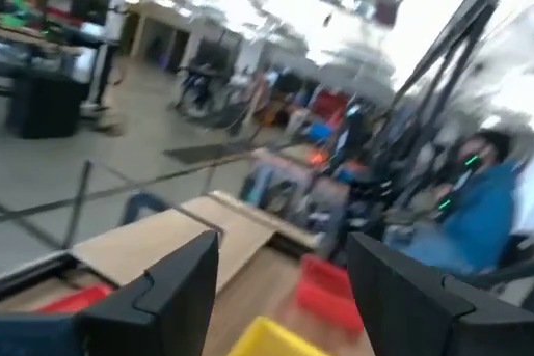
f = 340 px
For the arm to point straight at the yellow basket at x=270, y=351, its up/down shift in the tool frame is 30.7 cm down.
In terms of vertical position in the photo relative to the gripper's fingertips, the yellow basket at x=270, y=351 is further down.
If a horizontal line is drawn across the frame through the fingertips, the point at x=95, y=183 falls above it.
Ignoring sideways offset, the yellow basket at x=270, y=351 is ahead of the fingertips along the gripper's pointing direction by 25.7 cm.
